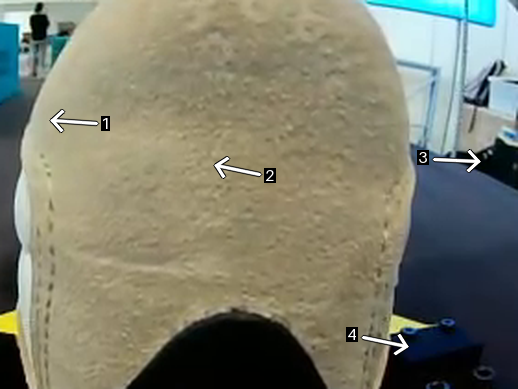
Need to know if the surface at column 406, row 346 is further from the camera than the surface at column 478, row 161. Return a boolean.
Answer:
False
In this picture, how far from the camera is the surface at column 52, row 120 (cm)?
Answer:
The surface at column 52, row 120 sits about 5.6 cm away.
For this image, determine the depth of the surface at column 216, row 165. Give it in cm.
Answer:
Approximately 5.7 cm.
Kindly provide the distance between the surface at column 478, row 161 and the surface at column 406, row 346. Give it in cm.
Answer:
They're about 268.8 cm apart.
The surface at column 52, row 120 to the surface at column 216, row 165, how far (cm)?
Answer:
Straight line: 2.8 cm.
